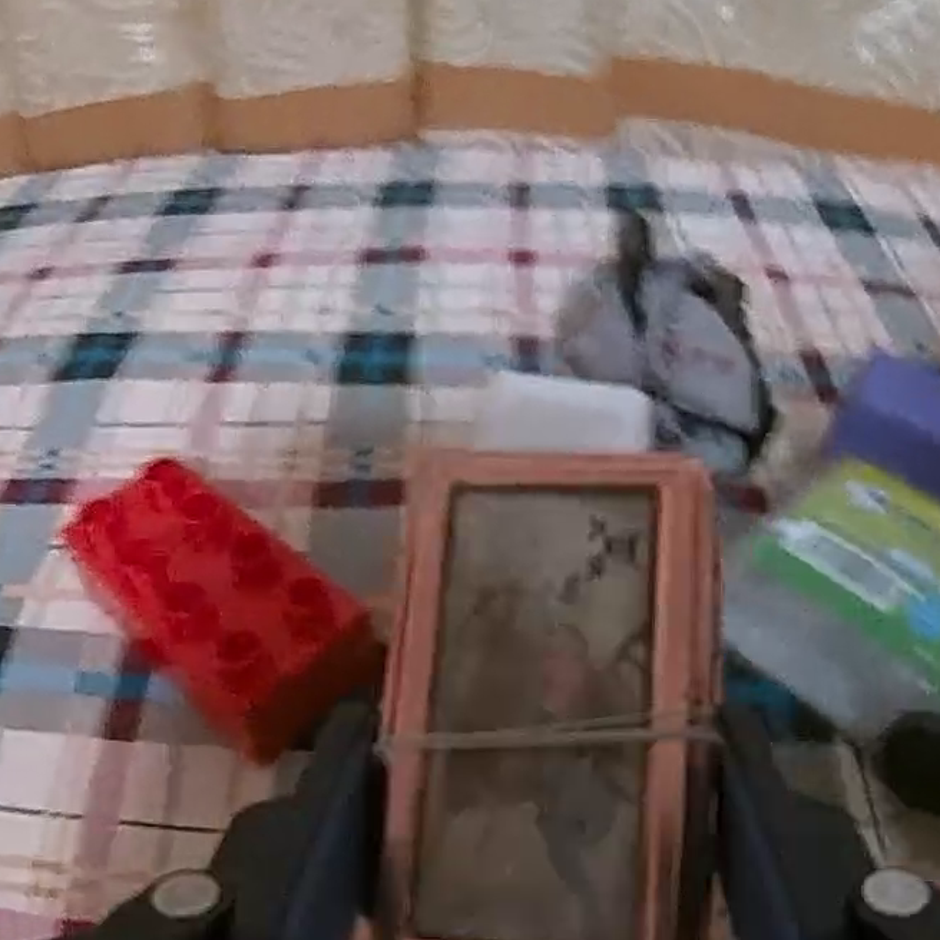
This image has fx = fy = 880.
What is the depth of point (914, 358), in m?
0.256
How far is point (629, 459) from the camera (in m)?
0.120
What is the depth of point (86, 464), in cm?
19.8
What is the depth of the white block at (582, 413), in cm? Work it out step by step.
Physical size ≈ 3.7 cm
Endpoints: (478, 409), (653, 416)
Size in pixels = √((653 - 478)² + (416 - 409)²) = 175 px
Distance from the camera = focal length × physical size / size in pixels = 880 × 3.7 / 175 = 18.6 cm
